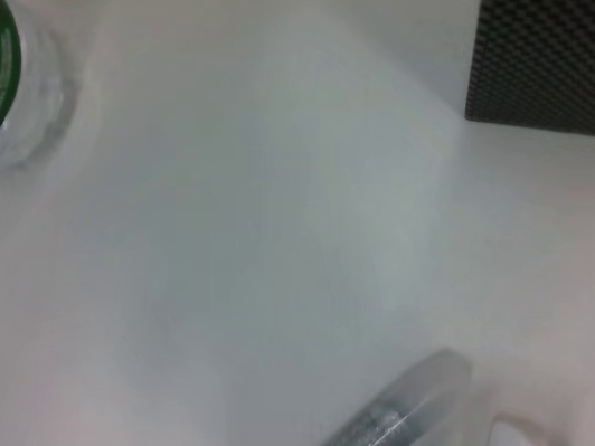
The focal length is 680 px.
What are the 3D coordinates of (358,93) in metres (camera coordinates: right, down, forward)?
(0.018, -0.037, 0.193)

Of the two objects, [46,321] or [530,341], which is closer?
[530,341]

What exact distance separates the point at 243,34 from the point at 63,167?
0.069 m

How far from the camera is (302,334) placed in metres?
0.194

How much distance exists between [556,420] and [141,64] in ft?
0.512

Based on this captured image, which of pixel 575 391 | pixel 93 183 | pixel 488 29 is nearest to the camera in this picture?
pixel 488 29

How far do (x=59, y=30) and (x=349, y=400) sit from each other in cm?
14.2

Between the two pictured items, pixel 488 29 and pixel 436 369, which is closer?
pixel 488 29

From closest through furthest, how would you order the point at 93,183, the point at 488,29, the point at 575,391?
1. the point at 488,29
2. the point at 575,391
3. the point at 93,183

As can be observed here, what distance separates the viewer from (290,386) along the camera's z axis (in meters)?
0.194

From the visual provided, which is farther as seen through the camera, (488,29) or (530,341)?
(530,341)

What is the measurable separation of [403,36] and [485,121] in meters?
0.034

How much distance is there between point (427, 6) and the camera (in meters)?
0.190

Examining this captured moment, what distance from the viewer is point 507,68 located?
0.132 m

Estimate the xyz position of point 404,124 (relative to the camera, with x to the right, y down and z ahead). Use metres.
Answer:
(0.030, -0.028, 0.190)

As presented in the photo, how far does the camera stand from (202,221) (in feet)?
0.661

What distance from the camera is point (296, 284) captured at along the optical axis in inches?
7.66

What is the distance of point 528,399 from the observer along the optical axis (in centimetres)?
18.0

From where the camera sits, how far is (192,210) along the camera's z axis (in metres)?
0.202

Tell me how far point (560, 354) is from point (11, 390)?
0.527 feet

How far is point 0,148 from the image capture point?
0.193 m

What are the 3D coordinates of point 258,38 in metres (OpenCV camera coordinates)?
(-0.011, -0.055, 0.201)

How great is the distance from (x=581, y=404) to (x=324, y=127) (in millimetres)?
102
